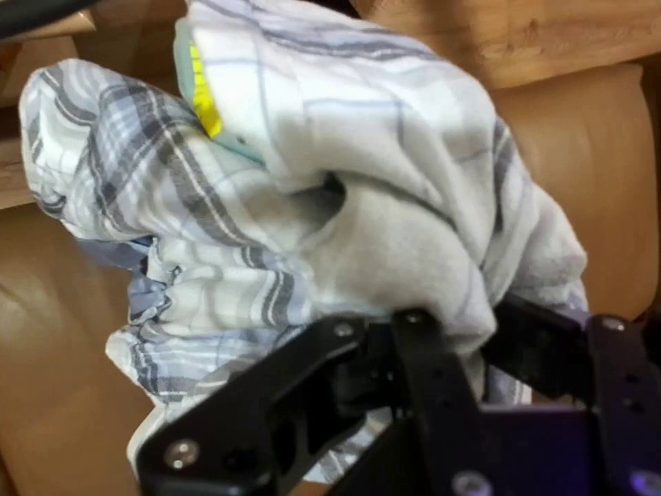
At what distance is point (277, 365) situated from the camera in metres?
0.109

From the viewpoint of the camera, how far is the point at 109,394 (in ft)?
1.821

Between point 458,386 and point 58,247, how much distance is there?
1.802 feet

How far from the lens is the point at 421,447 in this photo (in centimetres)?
7.7

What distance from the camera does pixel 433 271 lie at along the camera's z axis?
0.126m

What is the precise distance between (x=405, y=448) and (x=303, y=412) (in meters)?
0.027

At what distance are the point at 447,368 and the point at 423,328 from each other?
0.022 metres

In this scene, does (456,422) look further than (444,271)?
No

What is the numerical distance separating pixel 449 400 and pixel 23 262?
1.837 feet

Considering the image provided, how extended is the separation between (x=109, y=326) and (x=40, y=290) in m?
0.077

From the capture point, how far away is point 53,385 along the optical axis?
0.539 metres

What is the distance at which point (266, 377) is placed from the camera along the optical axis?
0.342 ft

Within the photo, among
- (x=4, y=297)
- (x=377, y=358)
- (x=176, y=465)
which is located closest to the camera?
(x=176, y=465)

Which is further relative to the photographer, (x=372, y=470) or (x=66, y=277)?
(x=66, y=277)

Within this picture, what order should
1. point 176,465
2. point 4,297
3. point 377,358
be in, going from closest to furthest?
point 176,465 < point 377,358 < point 4,297

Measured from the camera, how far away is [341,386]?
0.385 feet

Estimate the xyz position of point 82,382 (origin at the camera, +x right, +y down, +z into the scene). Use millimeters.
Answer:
(-262, 143, 547)

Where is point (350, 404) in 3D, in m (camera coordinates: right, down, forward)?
(0.005, 0.038, 0.121)

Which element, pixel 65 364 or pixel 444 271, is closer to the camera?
pixel 444 271

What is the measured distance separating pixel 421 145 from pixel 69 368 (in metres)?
0.531

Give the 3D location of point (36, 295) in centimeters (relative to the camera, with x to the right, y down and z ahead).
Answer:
(-30.2, 4.9, 53.3)

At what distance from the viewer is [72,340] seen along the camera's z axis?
1.781 feet

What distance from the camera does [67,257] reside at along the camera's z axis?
54.6 cm
